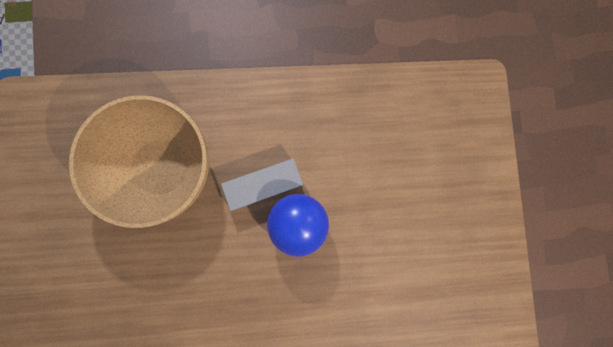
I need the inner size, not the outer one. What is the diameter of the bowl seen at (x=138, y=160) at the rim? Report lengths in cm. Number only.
10.6
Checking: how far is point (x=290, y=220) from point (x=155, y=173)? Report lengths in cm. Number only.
15.0
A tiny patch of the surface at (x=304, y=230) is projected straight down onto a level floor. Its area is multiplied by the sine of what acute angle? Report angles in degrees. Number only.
79
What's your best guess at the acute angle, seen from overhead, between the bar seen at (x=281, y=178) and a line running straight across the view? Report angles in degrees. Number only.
20
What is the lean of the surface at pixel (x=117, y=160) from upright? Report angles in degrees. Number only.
45
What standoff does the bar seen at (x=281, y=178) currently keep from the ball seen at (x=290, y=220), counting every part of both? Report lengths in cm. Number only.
0.6
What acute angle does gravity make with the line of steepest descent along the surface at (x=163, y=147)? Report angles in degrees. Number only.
90
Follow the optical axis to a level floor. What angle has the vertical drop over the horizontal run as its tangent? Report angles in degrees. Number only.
83
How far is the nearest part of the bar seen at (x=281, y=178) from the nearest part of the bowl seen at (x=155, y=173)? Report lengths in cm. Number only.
1.5
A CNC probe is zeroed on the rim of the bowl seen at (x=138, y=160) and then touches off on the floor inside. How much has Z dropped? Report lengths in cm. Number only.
5.1
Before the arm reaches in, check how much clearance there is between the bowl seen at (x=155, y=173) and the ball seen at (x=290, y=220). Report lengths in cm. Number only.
6.3
